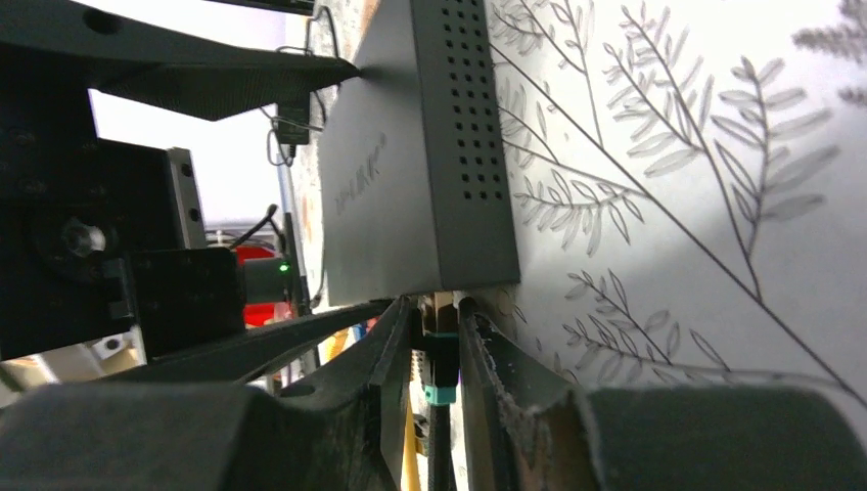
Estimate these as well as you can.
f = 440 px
<question>Are the gripper fingertips closer than 4 cm to the plug at (441, 358)?</question>
<answer>yes</answer>
